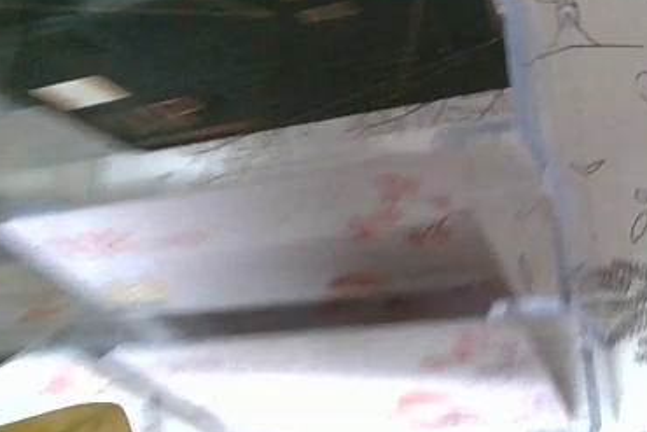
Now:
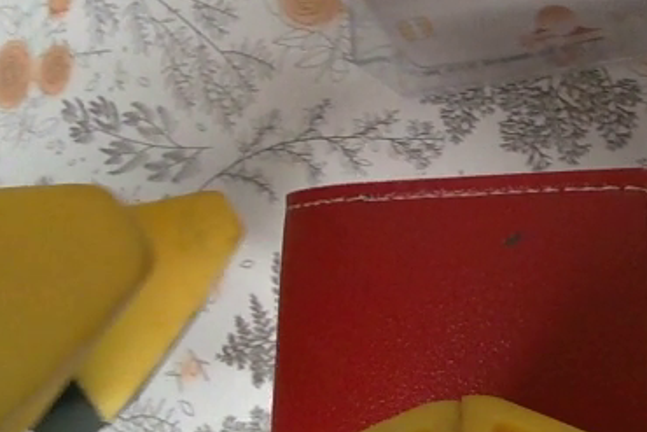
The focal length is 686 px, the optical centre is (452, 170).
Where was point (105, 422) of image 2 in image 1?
out of view
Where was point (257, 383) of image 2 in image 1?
out of view
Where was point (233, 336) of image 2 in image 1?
out of view
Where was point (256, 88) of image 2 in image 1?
out of view
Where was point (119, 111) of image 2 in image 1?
out of view
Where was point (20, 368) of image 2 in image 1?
out of view
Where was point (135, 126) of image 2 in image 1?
out of view
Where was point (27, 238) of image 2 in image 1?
out of view
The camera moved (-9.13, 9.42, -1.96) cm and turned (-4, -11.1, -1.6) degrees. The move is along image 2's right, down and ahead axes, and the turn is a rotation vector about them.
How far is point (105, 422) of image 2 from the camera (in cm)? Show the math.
Match in image 1: out of view, so can't triangulate
Estimated depth ~ 17.3 cm
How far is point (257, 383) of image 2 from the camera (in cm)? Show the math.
Match in image 1: out of view, so can't triangulate
Estimated depth ~ 27.5 cm
